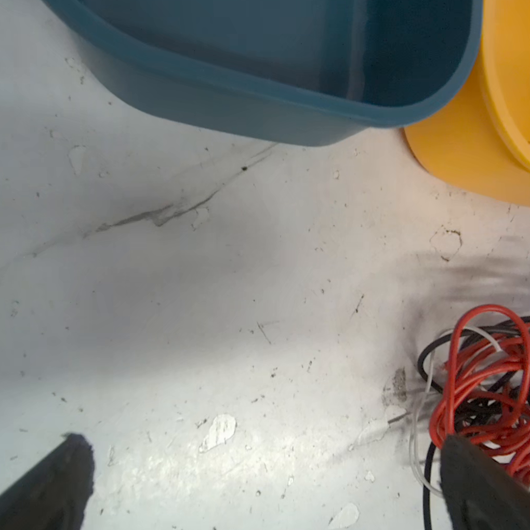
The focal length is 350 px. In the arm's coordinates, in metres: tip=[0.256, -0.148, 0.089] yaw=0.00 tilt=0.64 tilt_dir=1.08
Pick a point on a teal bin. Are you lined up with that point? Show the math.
Teal bin: at (291, 47)
Going straight down, the gripper lands at: (214, 389)
Error right in the image ~ 0.035 m
Error up in the image ~ 0.159 m
Image right, in the arm's axes = (cos(yaw), sin(yaw)) = (cos(0.00), sin(0.00)) = (1.000, 0.000)
Image up, in the arm's axes = (-sin(yaw), cos(yaw)) = (0.000, 1.000)
Move = error right * image right + error up * image up = 0.035 * (1.000, 0.000) + 0.159 * (0.000, 1.000) = (0.035, 0.159) m
Goal = tip + move = (0.256, -0.148) + (0.035, 0.159) = (0.291, 0.011) m
Distance to move = sqrt(0.035**2 + 0.159**2) = 0.163 m
Lined up (within 0.02 m)? 0.163 >= 0.02, so no
